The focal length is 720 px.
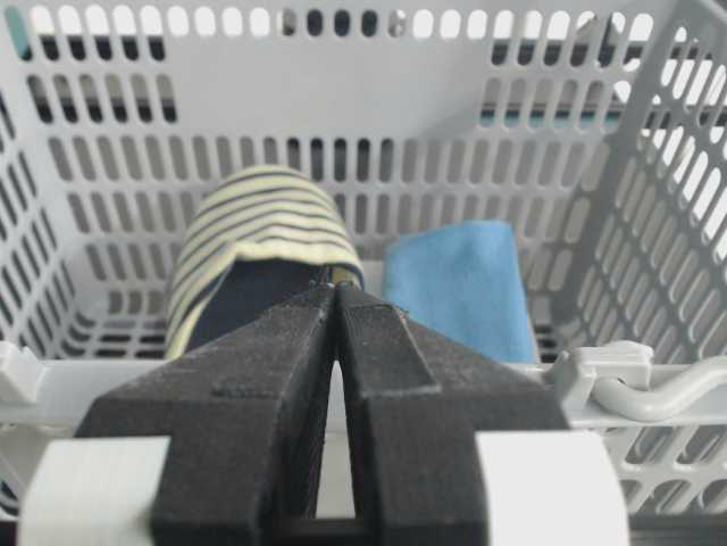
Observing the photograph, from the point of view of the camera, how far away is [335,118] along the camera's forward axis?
45.9cm

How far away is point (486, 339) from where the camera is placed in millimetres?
396

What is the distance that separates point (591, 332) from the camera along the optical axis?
528 mm

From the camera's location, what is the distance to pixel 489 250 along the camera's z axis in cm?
44.5

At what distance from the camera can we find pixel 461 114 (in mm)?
459

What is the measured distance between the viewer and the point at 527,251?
54.9 cm

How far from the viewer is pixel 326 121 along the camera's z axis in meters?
0.460

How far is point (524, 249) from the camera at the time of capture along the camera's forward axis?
548 mm

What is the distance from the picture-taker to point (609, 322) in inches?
19.59
